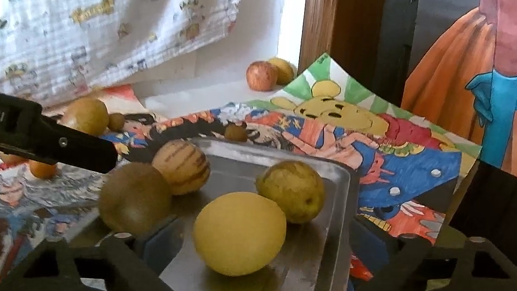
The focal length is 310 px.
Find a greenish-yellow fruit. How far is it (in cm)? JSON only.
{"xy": [291, 184], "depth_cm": 23.7}
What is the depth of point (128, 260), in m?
0.075
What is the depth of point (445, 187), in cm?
27.9
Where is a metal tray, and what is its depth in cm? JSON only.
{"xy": [310, 270], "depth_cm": 21.2}
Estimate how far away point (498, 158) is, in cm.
58.8
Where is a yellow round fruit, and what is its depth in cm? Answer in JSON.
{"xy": [240, 229], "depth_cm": 18.6}
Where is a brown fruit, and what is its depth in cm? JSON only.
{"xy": [136, 197], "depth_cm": 21.4}
